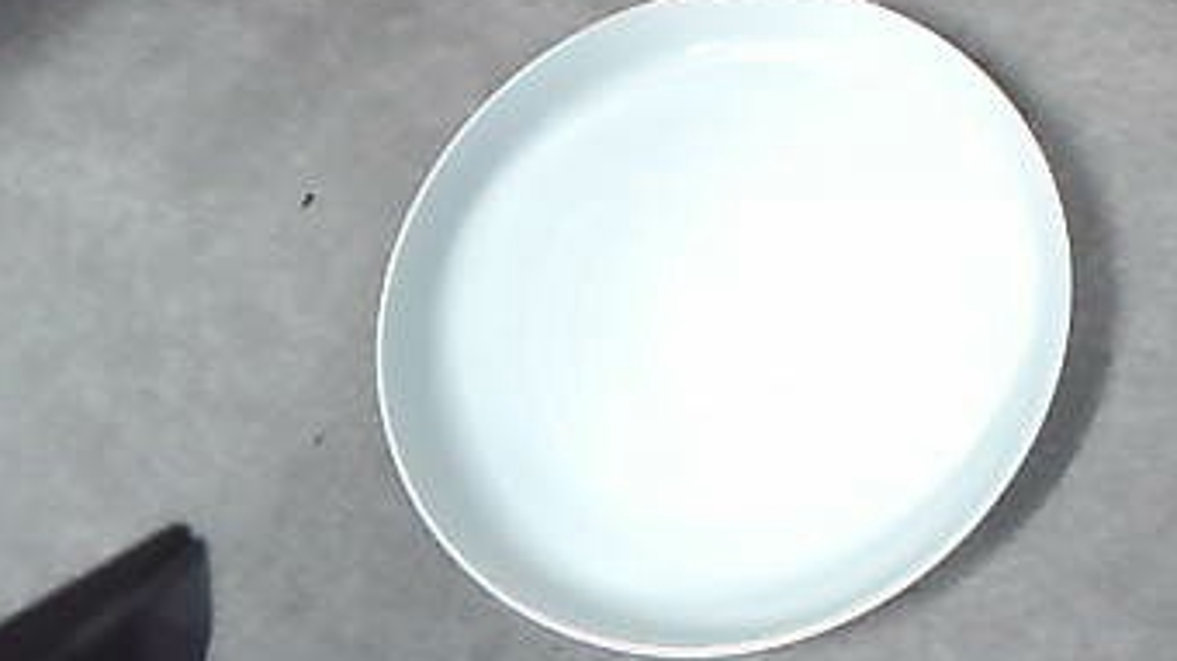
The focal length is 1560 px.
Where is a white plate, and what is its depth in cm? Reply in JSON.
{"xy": [732, 309], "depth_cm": 41.6}
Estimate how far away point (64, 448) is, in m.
0.457
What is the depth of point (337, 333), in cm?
45.0
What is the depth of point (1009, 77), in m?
0.429
